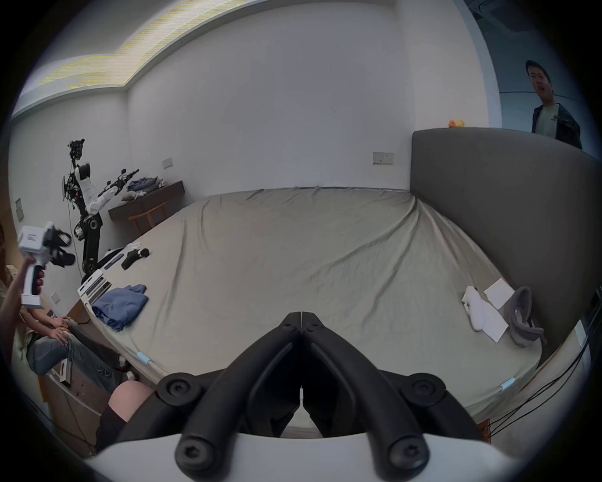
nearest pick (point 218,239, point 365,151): point 218,239
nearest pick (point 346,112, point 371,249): point 371,249
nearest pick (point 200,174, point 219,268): point 219,268
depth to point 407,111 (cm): 99.7
